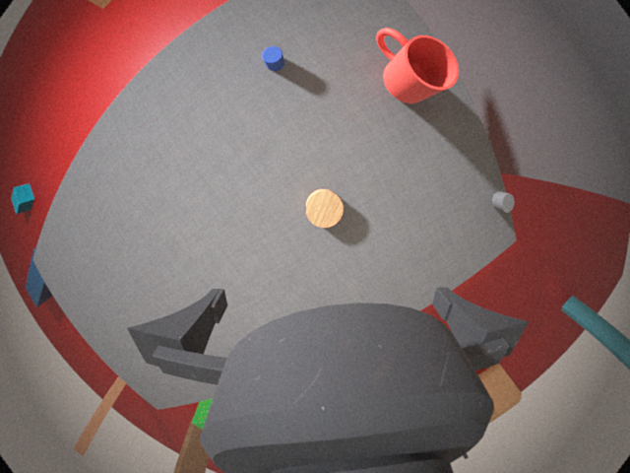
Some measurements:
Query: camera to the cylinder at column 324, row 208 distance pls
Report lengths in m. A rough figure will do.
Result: 0.31
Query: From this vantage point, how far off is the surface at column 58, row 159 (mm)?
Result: 1033
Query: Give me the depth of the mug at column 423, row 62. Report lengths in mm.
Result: 245
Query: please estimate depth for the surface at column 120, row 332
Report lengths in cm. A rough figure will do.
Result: 40
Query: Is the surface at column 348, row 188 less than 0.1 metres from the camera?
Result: Nope
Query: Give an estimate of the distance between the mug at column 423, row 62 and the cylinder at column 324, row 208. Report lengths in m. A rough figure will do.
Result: 0.26
